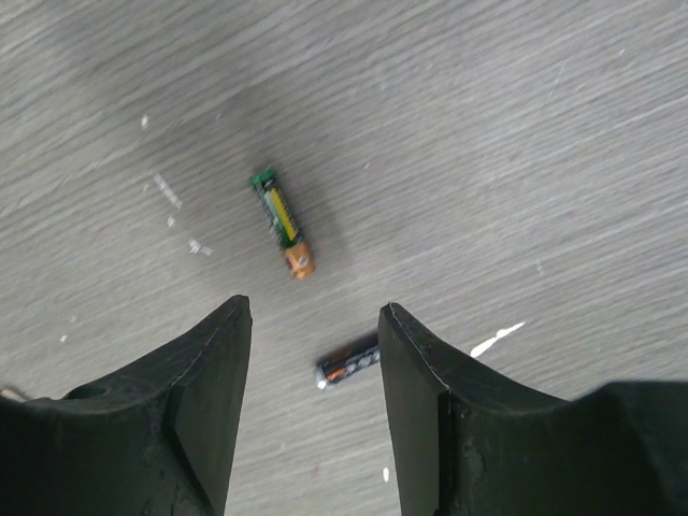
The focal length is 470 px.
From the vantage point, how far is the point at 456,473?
6.7cm

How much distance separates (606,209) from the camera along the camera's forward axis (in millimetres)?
183

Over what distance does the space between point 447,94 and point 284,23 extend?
0.061 meters

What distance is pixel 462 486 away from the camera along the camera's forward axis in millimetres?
65

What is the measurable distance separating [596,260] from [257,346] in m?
0.145

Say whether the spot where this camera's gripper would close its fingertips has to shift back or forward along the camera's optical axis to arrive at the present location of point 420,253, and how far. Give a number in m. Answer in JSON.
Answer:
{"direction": "forward", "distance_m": 0.038}

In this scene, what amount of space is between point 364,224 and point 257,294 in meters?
0.053

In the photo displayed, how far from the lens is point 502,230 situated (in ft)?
0.606

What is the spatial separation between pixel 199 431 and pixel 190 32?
129 mm

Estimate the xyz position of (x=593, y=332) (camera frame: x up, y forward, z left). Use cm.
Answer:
(-3.2, 20.4, -10.8)

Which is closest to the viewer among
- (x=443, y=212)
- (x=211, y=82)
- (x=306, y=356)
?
(x=211, y=82)

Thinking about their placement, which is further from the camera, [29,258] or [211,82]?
[29,258]

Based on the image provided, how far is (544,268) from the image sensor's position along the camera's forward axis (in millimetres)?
192

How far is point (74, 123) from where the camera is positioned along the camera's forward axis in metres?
0.162

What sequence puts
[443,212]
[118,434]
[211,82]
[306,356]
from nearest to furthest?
1. [118,434]
2. [211,82]
3. [443,212]
4. [306,356]

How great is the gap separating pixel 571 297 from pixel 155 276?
17.2cm

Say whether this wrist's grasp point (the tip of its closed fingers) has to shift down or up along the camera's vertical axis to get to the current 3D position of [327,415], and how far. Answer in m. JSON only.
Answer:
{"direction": "down", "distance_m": 0.056}

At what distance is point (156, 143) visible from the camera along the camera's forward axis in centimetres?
16.6

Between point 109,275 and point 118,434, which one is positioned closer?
point 118,434

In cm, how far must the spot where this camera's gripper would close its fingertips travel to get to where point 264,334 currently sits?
5.7

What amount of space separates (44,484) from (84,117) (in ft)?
0.499

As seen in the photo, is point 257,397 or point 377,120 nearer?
point 377,120

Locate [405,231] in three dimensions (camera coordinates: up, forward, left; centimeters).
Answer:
(1.0, 18.3, -2.4)

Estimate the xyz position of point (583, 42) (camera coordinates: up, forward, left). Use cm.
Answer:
(7.3, 16.0, -8.1)

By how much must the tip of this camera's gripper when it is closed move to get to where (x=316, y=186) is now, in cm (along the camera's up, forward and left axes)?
(4.4, 2.6, 0.1)

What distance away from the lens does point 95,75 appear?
157 mm

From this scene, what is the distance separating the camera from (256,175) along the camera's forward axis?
0.544 ft
